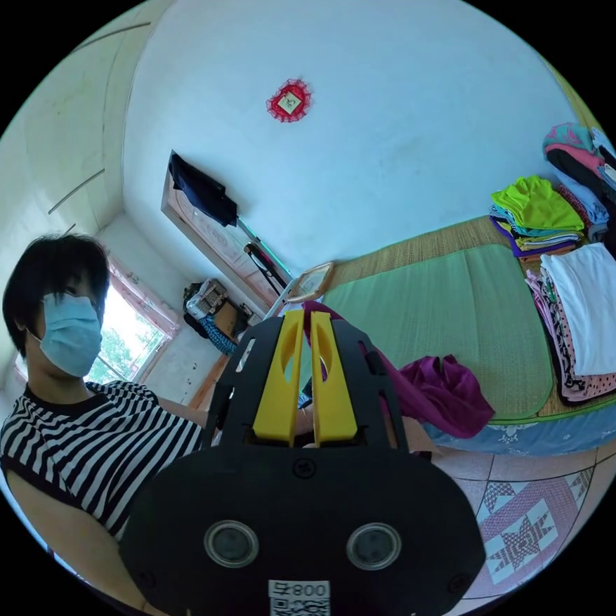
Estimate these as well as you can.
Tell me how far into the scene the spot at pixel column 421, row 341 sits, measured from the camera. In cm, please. The spot at pixel column 421, row 341 sits about 81 cm away.
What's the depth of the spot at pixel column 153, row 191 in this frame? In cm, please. Its depth is about 230 cm.
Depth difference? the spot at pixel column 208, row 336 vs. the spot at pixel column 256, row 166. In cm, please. Depth difference is 246 cm.
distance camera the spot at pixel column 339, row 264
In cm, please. About 198 cm from the camera.
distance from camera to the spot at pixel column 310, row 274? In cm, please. It's about 213 cm away.
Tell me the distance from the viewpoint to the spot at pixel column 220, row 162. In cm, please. 157 cm from the camera.
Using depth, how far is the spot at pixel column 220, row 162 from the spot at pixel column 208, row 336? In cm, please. About 342 cm, straight-line.
